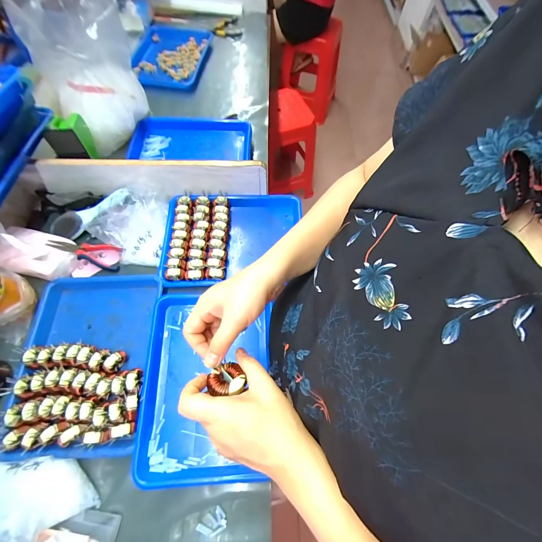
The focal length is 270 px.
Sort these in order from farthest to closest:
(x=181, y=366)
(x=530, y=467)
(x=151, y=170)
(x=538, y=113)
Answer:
(x=151, y=170), (x=181, y=366), (x=538, y=113), (x=530, y=467)

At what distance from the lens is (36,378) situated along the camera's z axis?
47.5cm

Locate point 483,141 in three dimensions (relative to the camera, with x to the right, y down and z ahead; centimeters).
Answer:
(13.0, -7.9, 16.2)

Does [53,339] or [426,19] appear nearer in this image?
[53,339]

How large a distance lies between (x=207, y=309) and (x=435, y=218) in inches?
9.11

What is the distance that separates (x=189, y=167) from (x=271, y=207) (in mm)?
217

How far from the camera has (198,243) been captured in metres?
0.606

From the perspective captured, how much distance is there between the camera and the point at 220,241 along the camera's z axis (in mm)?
609

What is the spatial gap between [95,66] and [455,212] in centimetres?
77.1

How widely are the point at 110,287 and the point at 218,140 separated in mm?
509

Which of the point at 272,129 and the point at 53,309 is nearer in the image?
the point at 53,309

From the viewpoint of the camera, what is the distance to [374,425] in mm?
167

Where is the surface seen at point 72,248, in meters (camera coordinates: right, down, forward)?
(-0.444, -0.050, 0.594)

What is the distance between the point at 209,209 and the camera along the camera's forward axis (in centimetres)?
65.8

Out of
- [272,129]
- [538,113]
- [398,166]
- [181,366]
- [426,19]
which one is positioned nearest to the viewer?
[538,113]

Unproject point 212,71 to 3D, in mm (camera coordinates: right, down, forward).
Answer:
(-207, -711, 946)

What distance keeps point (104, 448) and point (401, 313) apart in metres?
0.530

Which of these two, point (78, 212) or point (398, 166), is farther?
point (78, 212)

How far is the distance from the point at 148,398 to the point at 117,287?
0.254 meters

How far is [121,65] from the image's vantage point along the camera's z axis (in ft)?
2.141

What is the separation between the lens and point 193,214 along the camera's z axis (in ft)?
2.068

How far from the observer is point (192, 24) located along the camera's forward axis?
1071 millimetres

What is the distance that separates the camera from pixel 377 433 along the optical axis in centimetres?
16.4
